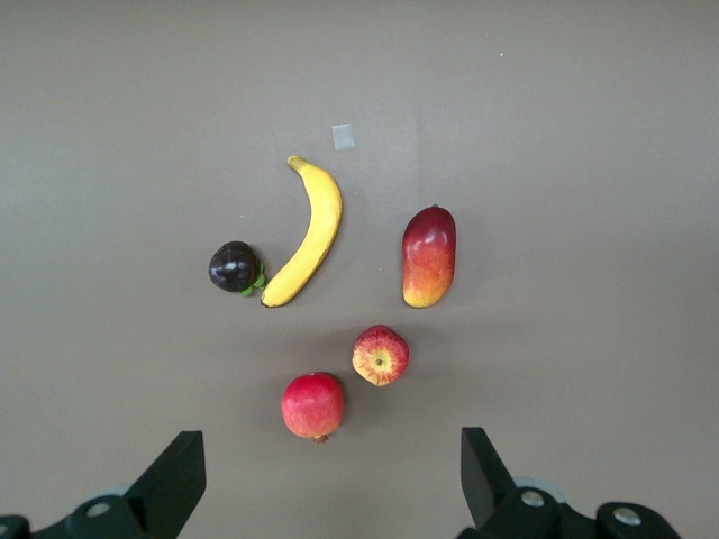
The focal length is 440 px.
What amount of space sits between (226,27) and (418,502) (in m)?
0.66

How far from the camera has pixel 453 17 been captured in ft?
1.70

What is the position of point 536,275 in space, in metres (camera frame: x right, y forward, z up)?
(0.219, 0.550, -0.002)

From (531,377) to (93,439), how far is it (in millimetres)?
603

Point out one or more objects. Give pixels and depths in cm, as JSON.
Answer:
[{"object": "pomegranate", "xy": [314, 404], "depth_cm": 51.6}]

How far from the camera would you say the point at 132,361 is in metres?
0.58

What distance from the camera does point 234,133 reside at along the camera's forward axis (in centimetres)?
54.6

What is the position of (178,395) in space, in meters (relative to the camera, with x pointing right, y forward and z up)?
(-0.251, 0.588, -0.165)

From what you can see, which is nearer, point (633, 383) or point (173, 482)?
point (173, 482)

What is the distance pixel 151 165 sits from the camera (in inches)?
21.83

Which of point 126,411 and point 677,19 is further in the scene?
point 126,411

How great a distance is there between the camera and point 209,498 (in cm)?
60.3

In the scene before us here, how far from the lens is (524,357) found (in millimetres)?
562

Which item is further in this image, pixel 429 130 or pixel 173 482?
pixel 429 130

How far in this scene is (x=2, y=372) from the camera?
1.951ft

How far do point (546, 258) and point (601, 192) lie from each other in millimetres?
104

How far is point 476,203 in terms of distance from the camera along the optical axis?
0.54 m

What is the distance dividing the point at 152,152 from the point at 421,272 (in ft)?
1.23
